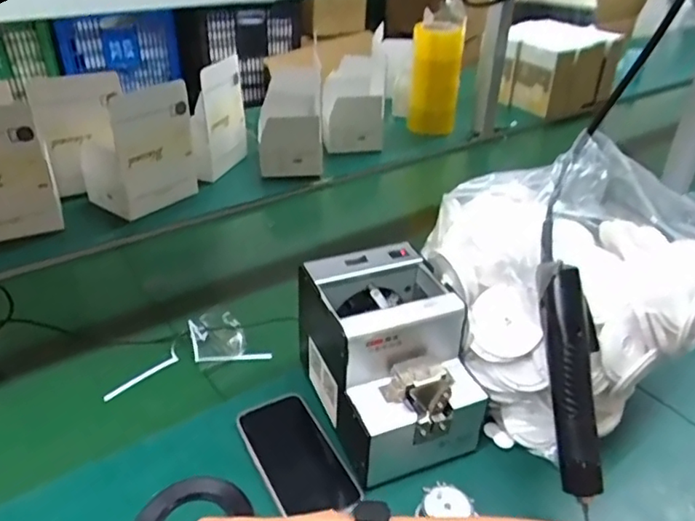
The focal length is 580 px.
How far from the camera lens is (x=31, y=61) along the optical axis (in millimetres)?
2135

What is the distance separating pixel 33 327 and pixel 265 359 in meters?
0.277

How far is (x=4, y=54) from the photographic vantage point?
207.4 centimetres

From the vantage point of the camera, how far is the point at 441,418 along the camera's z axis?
527 millimetres

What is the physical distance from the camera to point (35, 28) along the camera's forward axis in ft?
6.805

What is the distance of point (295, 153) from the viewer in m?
1.075

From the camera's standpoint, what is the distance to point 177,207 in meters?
1.025

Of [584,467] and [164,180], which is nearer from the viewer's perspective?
[584,467]

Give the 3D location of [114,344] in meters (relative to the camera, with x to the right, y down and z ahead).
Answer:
(-0.291, 0.105, 0.725)

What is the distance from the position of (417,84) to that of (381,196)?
26.0cm

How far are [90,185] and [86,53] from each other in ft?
4.989

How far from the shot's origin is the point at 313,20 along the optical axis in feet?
8.494

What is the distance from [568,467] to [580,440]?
0.083ft

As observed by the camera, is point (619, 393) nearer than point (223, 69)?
Yes

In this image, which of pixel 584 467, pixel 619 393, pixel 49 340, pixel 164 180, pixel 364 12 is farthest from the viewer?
pixel 364 12

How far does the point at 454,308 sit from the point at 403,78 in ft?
3.054

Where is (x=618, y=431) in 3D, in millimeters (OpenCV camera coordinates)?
(278, 175, 594)

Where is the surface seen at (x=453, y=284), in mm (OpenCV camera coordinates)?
(106, 24, 579)

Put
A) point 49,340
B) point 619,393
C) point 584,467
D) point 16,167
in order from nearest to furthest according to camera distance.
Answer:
point 584,467 < point 619,393 < point 49,340 < point 16,167

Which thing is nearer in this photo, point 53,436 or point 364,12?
point 53,436

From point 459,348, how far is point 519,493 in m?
0.152

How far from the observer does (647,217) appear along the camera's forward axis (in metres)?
0.591

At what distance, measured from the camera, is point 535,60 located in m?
1.343
